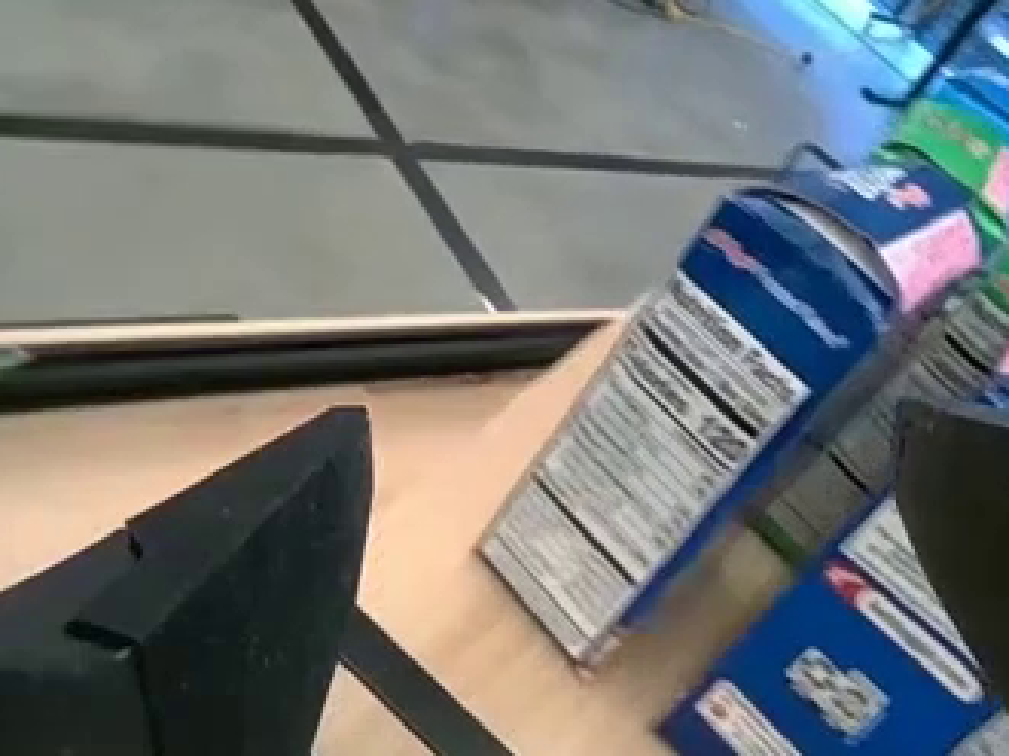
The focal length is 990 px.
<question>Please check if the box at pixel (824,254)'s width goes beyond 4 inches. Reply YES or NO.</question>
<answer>NO</answer>
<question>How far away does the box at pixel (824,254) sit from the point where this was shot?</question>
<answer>about 7.4 inches</answer>
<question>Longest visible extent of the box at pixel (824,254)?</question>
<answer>about 5.6 inches</answer>
